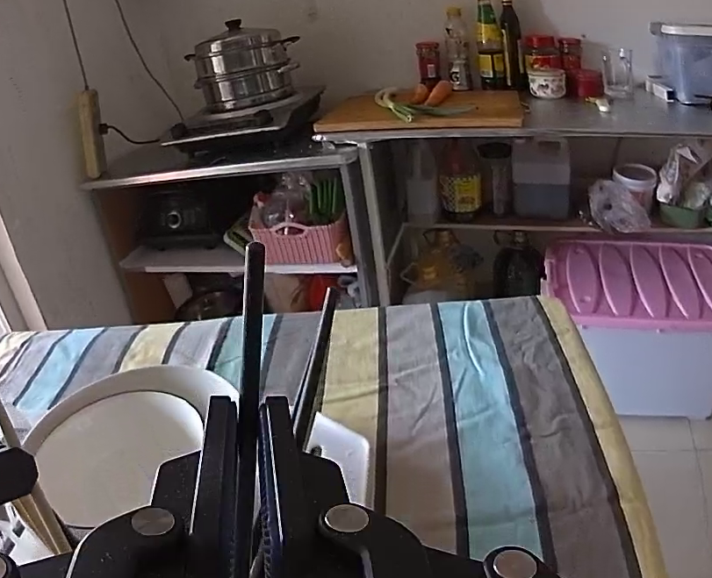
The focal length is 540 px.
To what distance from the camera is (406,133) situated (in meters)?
1.042

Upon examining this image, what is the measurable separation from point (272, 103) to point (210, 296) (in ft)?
2.031

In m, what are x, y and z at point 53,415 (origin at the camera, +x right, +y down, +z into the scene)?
(-0.198, 0.087, 0.314)

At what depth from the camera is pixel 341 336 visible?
0.497 m

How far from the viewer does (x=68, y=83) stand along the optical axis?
3.825ft

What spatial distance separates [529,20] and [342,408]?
1245mm

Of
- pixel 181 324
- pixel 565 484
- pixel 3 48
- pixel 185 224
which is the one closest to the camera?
pixel 565 484

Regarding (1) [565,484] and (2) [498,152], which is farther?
(2) [498,152]

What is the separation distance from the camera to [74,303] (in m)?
1.270

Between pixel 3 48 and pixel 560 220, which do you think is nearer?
pixel 3 48

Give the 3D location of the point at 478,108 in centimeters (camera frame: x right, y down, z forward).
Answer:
(27.1, -37.3, 107.9)

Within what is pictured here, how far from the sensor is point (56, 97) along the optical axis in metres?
1.137

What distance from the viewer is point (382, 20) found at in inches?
53.03

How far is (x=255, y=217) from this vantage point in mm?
1267

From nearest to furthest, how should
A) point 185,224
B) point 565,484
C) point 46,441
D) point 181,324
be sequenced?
point 46,441, point 565,484, point 181,324, point 185,224

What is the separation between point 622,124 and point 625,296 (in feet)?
1.279

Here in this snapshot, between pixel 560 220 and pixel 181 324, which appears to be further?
pixel 560 220

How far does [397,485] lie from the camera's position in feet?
1.122

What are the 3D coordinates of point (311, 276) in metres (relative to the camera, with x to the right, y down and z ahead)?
(-0.128, -0.035, 1.544)

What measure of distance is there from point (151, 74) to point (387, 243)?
898mm

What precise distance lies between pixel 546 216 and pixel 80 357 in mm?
1193

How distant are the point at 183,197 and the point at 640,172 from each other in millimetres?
1243

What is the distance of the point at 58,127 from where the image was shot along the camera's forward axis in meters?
1.155
